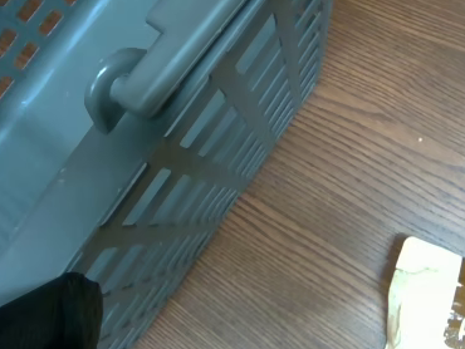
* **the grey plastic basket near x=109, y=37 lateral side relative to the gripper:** left
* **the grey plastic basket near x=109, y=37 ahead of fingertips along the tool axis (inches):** 12.9
